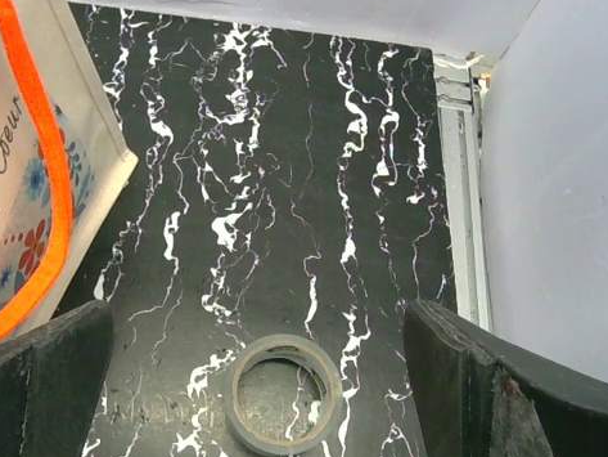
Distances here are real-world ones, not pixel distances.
The spot at (603,349) and the spot at (217,12) sit about 22 inches from each other.
Measured from the camera, the spot at (564,261) is 18 inches away.
Out of the spot at (21,443) and the spot at (603,349), the one further from the camera is the spot at (603,349).
The spot at (217,12) and the spot at (266,455) differ in depth, and the closer of them is the spot at (266,455).
